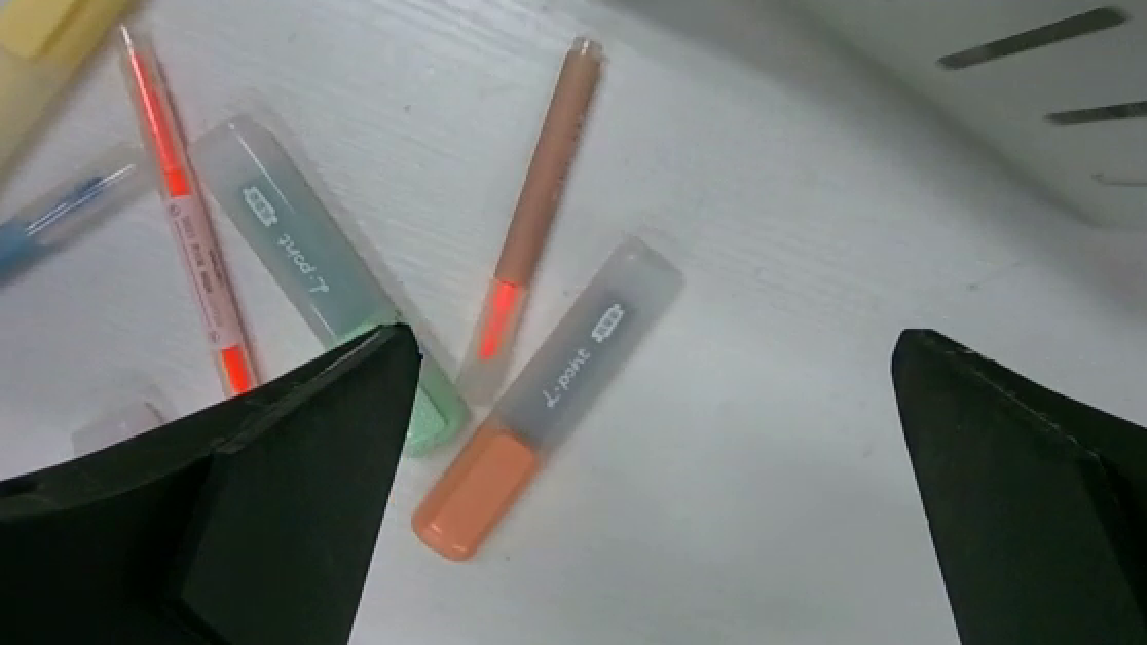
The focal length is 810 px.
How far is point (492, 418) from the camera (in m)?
0.26
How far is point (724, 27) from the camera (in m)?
0.27
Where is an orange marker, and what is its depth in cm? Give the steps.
Pixel: (545, 401)
Endpoints: (431, 549), (659, 255)
Apparent span = sqrt((659 - 431)**2 + (549 - 255)**2) = 372 px
Real span ~ 11.6 cm
Depth = focal length * real span / apparent span = 810 * 11.6 / 372 = 25.3 cm
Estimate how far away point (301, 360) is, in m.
0.25
